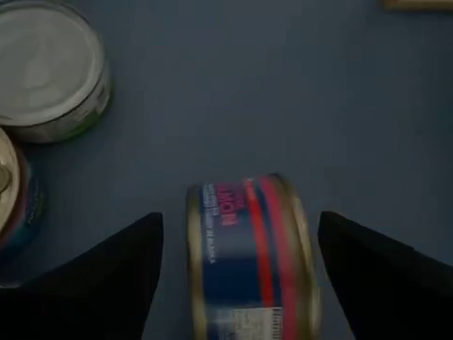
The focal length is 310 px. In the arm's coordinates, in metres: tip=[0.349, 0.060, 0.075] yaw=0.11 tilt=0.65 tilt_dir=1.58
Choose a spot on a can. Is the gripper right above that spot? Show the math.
Can: pixel (253, 283)
Where the gripper would land: (243, 224)
Error right in the image ≈ 0.002 m
Error up in the image ≈ -0.020 m
Image right, in the arm's axes = (cos(yaw), sin(yaw)) = (cos(0.11), sin(0.11)) = (0.994, 0.110)
Image up, in the arm's axes = (-sin(yaw), cos(yaw)) = (-0.110, 0.994)
Move = error right × image right + error up × image up = 0.002 × (0.994, 0.110) + (-0.020) × (-0.110, 0.994) = (0.004, -0.020) m
New position = tip + move = (0.349, 0.060) + (0.004, -0.020) = (0.353, 0.040) m
Length of the move = √(0.004² + (-0.020)²) = 0.02040 m
Lined up (within 0.02 m)? 0.02040 ≥ 0.02, so no
